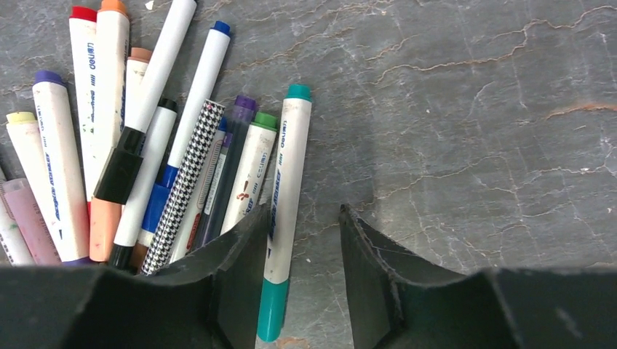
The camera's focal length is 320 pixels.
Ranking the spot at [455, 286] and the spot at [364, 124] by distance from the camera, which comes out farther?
The spot at [364, 124].

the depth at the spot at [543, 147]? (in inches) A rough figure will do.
6 inches.

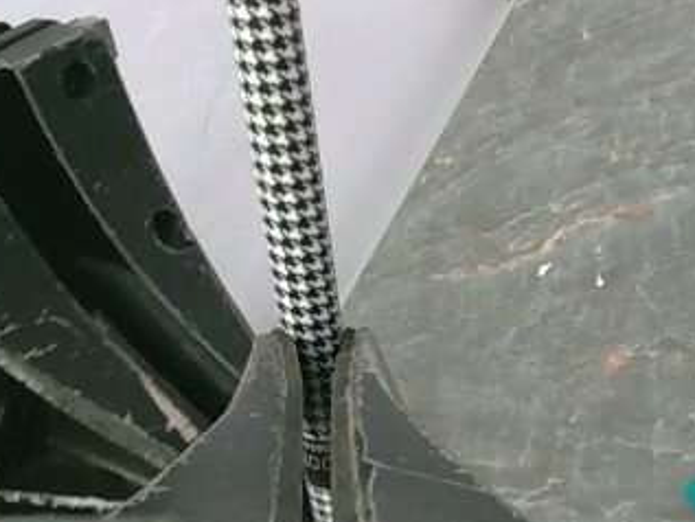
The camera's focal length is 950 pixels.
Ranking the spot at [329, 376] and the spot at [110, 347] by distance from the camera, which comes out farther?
The spot at [110, 347].

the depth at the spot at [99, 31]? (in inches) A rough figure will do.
7 inches.

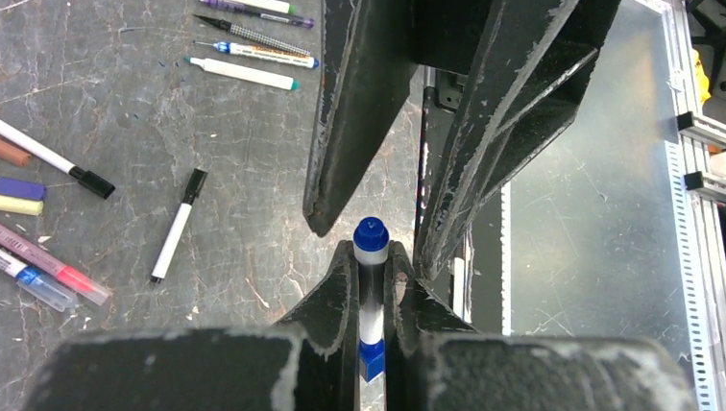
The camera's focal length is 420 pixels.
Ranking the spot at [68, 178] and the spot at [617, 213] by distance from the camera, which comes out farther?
The spot at [617, 213].

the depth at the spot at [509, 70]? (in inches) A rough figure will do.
4 inches.

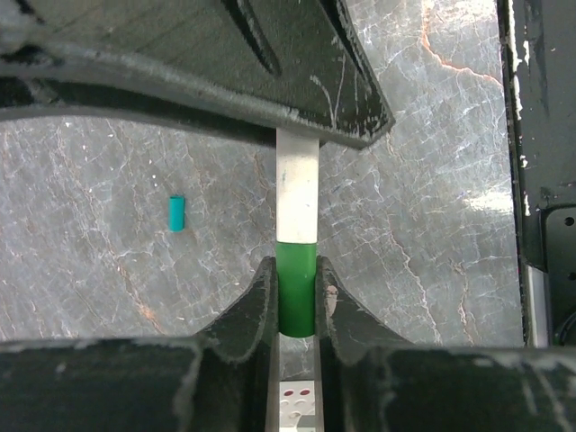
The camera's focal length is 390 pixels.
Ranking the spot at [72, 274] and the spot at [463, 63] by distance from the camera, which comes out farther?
The spot at [72, 274].

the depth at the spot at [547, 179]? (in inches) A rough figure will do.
10 inches.

